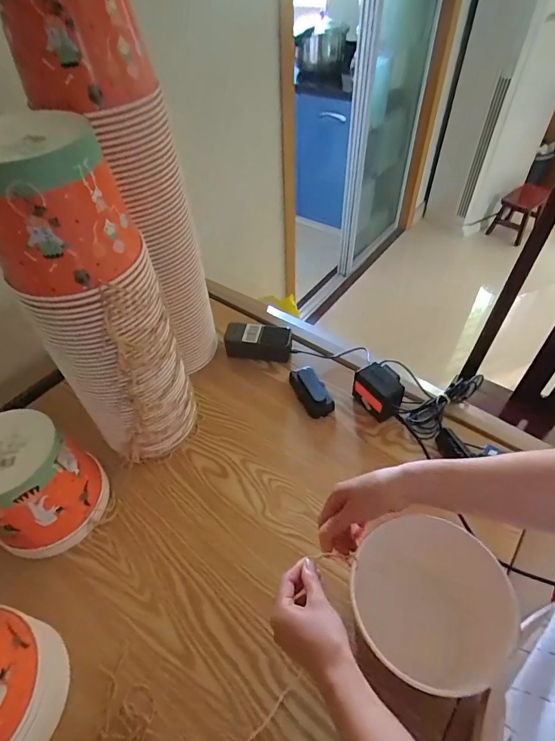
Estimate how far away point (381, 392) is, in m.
0.685
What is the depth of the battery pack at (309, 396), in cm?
75.8
